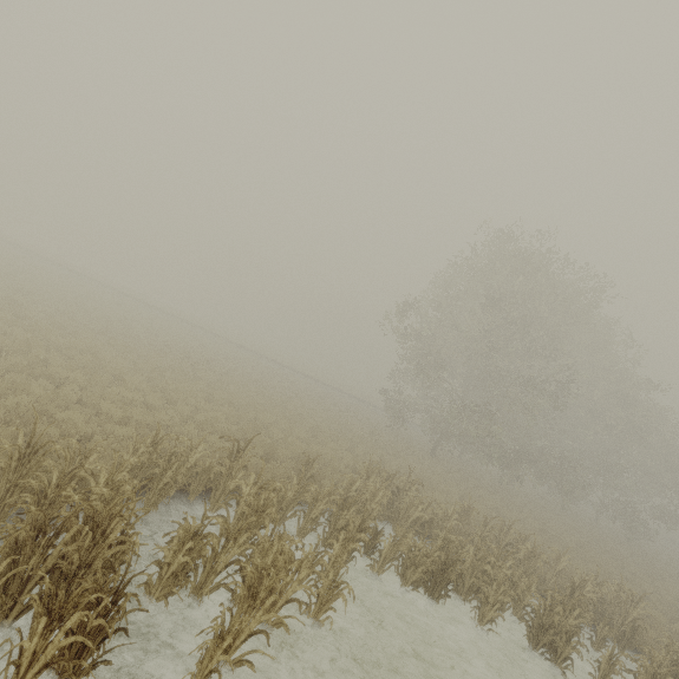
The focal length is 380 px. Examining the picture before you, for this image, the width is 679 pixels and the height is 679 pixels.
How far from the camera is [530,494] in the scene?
32.6 meters

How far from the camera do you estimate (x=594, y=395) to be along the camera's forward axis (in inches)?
1128

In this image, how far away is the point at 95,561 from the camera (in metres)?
4.79

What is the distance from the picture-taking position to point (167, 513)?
8.22m

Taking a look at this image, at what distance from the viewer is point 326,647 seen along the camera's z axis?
23.3 ft

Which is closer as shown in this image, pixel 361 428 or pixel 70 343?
pixel 70 343

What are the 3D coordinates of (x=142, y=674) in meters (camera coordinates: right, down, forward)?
(-2.68, 4.57, 5.01)

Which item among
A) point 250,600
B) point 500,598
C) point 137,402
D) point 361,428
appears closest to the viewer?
point 250,600

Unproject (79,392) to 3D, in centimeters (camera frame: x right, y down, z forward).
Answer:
(-770, 160, 1105)

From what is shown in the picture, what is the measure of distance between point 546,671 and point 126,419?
13.0m

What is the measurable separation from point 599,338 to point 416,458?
1796cm

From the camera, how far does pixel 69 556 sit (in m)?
4.69

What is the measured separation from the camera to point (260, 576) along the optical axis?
6.36 m

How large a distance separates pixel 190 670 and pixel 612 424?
31.8 metres

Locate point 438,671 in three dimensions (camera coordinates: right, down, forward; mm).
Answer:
(2123, 7131, 7997)

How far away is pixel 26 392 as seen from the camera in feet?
31.3

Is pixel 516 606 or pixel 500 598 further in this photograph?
pixel 516 606

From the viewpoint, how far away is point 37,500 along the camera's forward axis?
522 centimetres

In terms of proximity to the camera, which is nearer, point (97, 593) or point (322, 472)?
point (97, 593)

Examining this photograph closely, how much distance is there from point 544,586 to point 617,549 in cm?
1808

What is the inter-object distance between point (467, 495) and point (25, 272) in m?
33.2

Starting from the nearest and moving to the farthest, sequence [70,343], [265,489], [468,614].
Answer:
[265,489], [468,614], [70,343]
